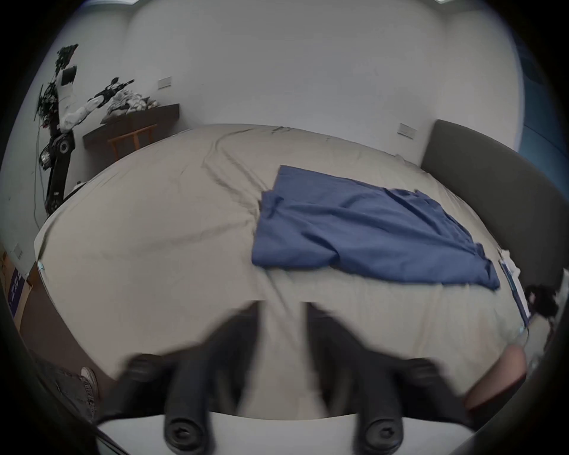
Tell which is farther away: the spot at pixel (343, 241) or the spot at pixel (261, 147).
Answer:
The spot at pixel (261, 147) is further.
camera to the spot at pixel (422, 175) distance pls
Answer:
Maybe 0.85 meters.
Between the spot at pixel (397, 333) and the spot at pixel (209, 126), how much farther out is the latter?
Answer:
by 0.92 meters
